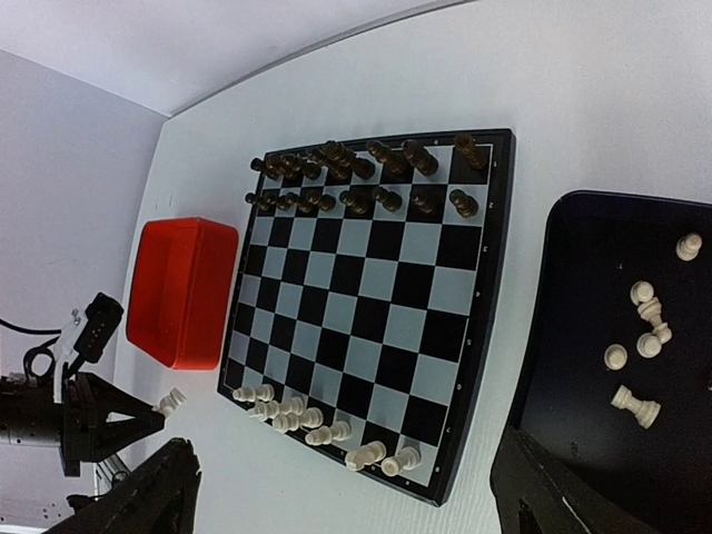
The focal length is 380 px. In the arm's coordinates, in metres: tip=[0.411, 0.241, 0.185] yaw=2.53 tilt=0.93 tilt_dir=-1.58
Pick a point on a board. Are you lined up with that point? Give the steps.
Board: at (362, 314)
Where the gripper would land if lowered straight down: (510, 395)
Gap right in the picture: about -0.111 m
Gap up in the picture: about 0.068 m
Picture right, in the arm's axes = (cos(yaw), sin(yaw)) = (cos(2.53), sin(2.53)) = (-0.819, 0.574)
Picture up, in the arm's axes = (-sin(yaw), cos(yaw)) = (-0.574, -0.819)
Move = gap right * picture right + gap up * picture up = -0.111 * (-0.819, 0.574) + 0.068 * (-0.574, -0.819) = (0.052, -0.119) m
New position = tip + move = (0.411, 0.241) + (0.052, -0.119) = (0.463, 0.122) m
Length of the move = sqrt(0.052^2 + (-0.119)^2) = 0.130 m
Lined up (within 0.02 m)? 0.130 >= 0.02, so no
